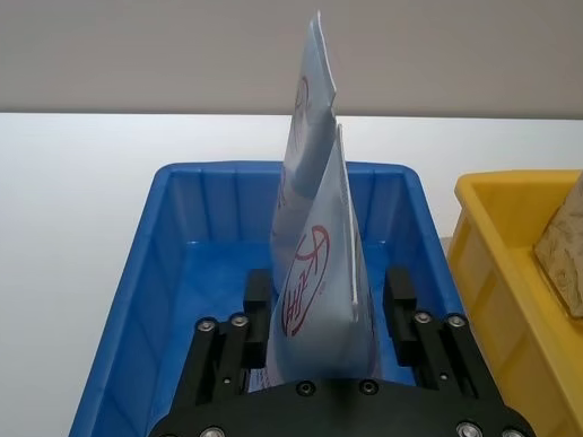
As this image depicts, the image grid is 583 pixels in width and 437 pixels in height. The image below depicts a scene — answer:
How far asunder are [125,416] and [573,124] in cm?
56.6

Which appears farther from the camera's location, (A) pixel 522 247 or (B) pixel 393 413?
(A) pixel 522 247

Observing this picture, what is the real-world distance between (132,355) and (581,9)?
20.42 inches

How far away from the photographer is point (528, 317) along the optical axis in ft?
0.763

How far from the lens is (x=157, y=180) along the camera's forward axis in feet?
1.130

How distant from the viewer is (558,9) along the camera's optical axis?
442mm

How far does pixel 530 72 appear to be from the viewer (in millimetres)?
489

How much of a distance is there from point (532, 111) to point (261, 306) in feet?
1.649

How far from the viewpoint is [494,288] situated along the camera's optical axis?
0.926 feet

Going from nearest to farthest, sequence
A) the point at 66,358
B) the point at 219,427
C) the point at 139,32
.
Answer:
the point at 219,427, the point at 66,358, the point at 139,32

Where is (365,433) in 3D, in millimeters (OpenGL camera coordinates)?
(18, -53, -106)

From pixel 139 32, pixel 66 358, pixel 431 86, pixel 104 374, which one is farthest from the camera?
pixel 431 86

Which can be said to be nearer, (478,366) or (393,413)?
(393,413)

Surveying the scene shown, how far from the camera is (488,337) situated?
29.0 centimetres

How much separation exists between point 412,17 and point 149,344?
38.0cm

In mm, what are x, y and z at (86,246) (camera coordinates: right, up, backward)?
(-169, -24, -372)

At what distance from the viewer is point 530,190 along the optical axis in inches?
12.89

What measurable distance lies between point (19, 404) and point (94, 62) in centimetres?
31.5

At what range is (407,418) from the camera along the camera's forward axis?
110mm

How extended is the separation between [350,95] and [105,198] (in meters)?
0.273

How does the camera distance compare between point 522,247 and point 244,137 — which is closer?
point 522,247

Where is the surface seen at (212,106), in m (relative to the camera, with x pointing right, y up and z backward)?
(-0.084, 0.121, -0.489)

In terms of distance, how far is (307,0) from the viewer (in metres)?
0.419
